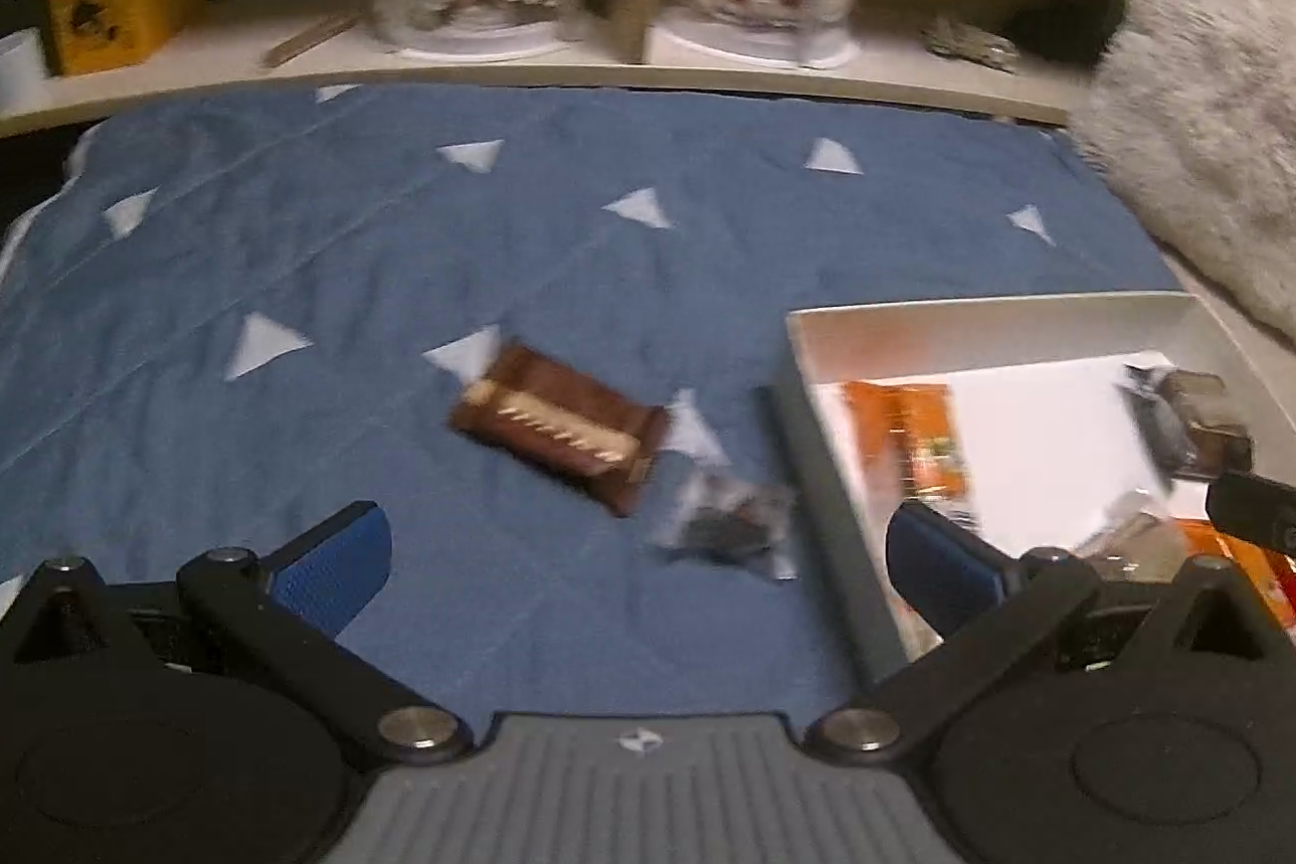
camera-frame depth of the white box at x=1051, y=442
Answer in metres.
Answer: Seen from the camera, the white box at x=1051, y=442 lies at a depth of 0.361 metres.
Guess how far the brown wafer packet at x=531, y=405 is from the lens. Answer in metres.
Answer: Along the camera's viewing axis, the brown wafer packet at x=531, y=405 is 0.321 metres out.
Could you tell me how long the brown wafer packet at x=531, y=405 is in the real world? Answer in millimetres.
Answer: Physically, the brown wafer packet at x=531, y=405 is about 84 millimetres in length.
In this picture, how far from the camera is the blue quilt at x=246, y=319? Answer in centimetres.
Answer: Looking through the camera, the blue quilt at x=246, y=319 is about 33.1 centimetres away.
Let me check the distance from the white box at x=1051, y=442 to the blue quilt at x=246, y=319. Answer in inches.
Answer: The Euclidean distance from the white box at x=1051, y=442 to the blue quilt at x=246, y=319 measures 16.6 inches.
